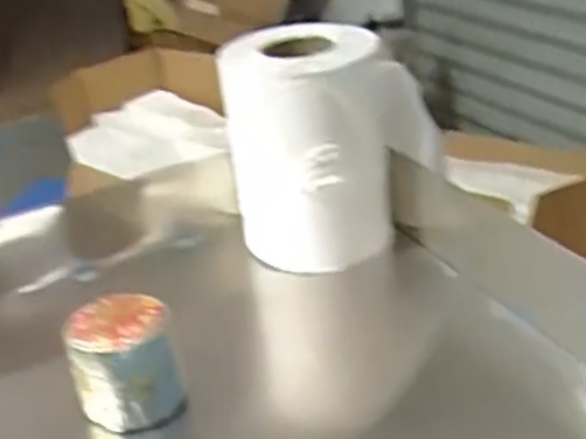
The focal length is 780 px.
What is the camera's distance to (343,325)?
0.904 m

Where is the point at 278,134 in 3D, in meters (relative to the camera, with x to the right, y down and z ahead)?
(-0.016, -0.091, 0.842)

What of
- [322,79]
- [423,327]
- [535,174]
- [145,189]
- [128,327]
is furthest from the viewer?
[535,174]

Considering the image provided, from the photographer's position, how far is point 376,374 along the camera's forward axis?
0.941m

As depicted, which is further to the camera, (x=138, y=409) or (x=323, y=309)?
(x=323, y=309)

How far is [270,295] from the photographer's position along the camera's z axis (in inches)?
34.92

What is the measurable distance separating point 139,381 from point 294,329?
0.296m

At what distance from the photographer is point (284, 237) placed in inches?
34.18

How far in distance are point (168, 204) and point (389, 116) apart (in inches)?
13.66

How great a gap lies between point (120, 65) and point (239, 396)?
5.237 feet

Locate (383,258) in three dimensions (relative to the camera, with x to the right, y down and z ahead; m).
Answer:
(0.102, 0.044, 0.876)

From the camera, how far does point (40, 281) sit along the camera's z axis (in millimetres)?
893

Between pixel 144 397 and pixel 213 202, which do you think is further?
pixel 213 202

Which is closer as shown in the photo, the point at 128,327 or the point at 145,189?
the point at 128,327

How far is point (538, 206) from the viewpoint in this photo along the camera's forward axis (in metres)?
1.381

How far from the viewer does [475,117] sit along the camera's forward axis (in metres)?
2.332

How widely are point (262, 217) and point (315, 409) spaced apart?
0.839ft

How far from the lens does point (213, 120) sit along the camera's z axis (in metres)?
2.186

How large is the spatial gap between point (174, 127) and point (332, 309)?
1469 millimetres

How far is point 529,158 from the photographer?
2.170 meters

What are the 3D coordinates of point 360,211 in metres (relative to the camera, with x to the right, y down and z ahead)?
(0.073, -0.008, 0.839)

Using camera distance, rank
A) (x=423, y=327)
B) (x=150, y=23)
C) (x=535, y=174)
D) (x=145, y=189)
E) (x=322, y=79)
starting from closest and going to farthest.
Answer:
(x=322, y=79) < (x=423, y=327) < (x=145, y=189) < (x=535, y=174) < (x=150, y=23)

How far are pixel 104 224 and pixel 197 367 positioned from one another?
26.6 centimetres
